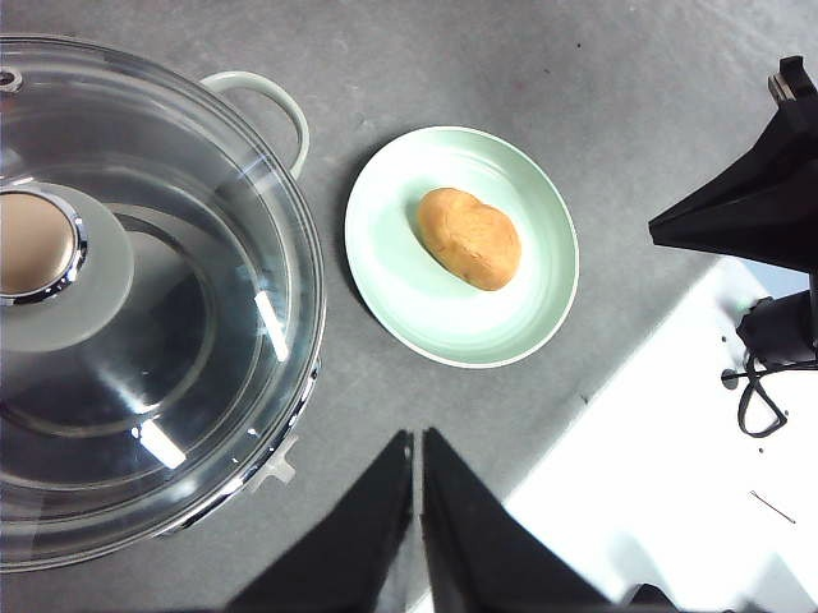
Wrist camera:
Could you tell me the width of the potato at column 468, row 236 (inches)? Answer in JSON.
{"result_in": 2.4}
